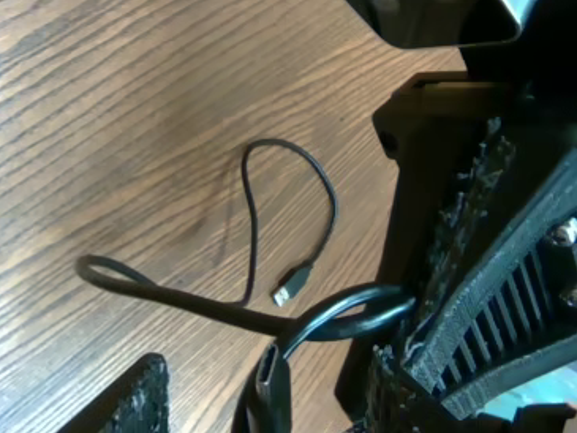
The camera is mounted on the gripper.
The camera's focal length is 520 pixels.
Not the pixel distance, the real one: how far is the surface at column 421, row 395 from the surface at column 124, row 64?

approx 12.0 in

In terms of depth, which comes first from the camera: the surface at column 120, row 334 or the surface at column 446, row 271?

The surface at column 446, row 271 is nearer.

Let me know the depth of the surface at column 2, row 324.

Looks like 10.9 in.

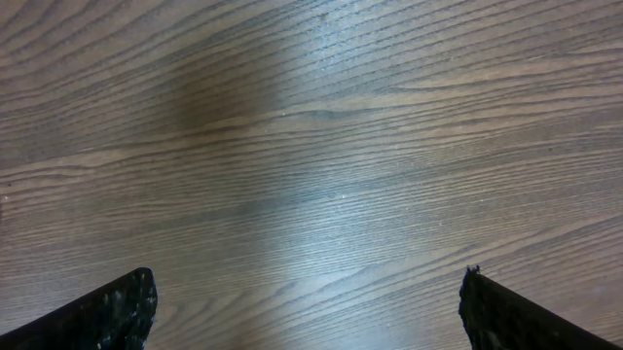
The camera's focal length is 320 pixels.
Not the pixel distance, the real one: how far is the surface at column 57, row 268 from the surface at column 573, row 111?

approx 18.4 in

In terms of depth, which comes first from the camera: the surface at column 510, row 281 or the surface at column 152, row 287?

The surface at column 152, row 287 is nearer.

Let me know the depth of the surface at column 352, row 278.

Looks like 12.1 in.

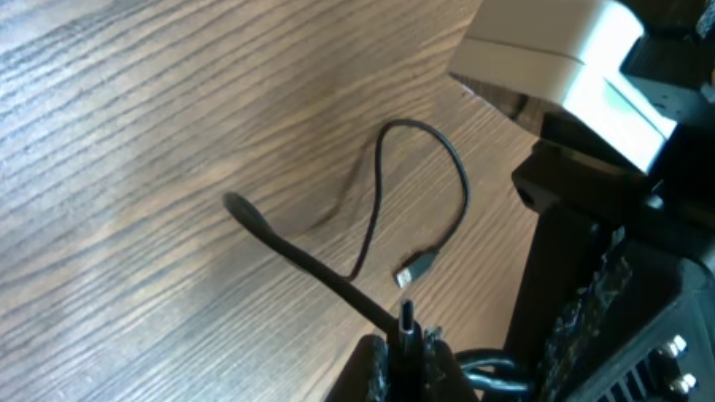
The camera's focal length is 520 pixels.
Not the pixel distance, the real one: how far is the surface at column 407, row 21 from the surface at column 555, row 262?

approx 12.2 in

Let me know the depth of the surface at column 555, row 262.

Looks like 5.6 in.

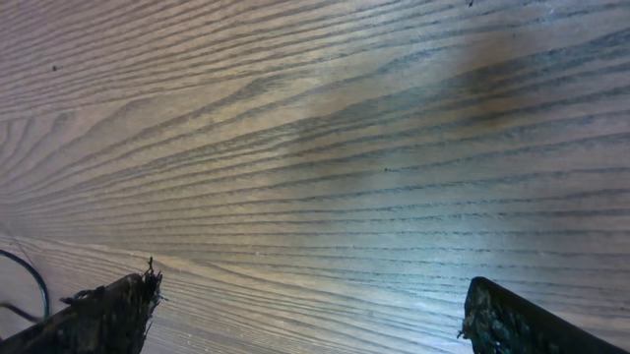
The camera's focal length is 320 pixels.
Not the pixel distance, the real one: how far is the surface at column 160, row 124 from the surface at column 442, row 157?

approx 6.5 in

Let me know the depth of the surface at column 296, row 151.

Looks like 6.6 in.

